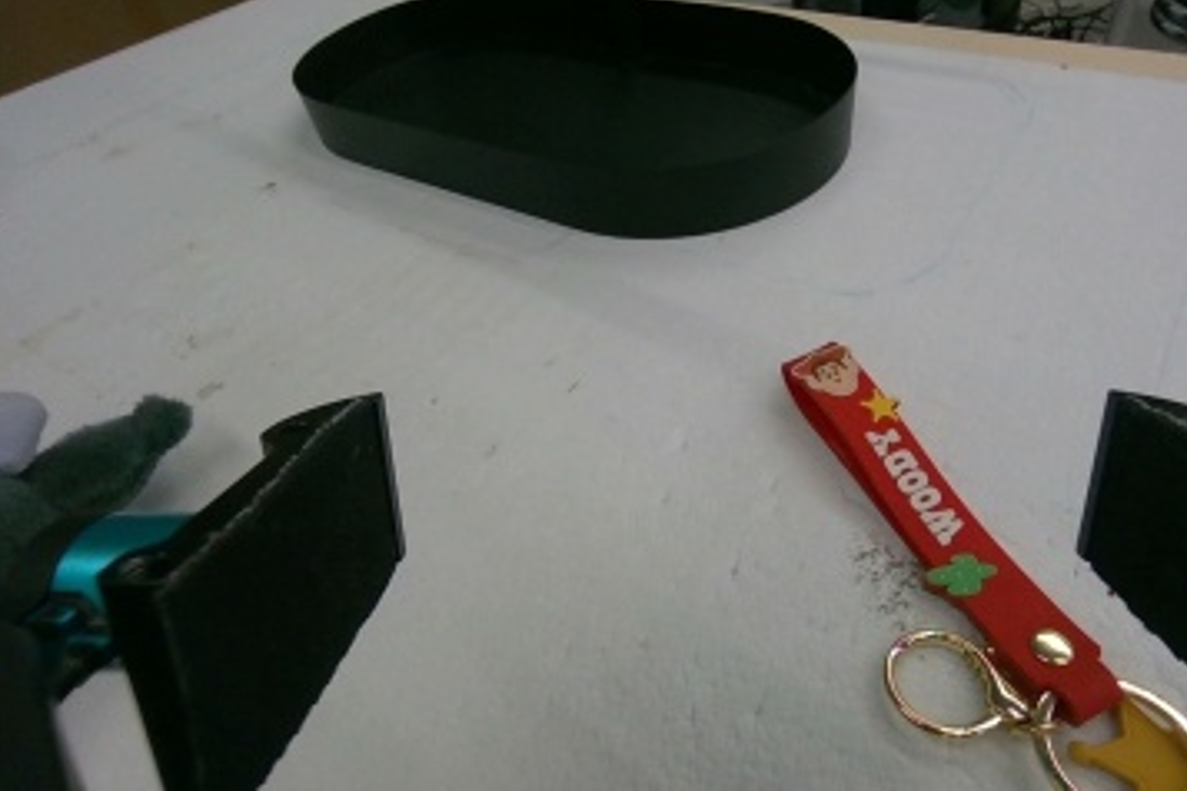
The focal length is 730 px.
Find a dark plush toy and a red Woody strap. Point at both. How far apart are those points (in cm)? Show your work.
Dark plush toy: pixel (21, 490), depth ≈ 16.8 cm
Red Woody strap: pixel (1045, 649), depth ≈ 14.4 cm
Gap in the image plane ≈ 22.8 cm
Depth gap = 16.8 - 14.4 = 2.4 cm
Total distance = √(gap in the image plane² + depth gap²) = √(22.8² + 2.4²) = 22.9 cm
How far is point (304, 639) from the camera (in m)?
0.07
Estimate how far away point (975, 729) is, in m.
0.14
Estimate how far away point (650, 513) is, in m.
0.19
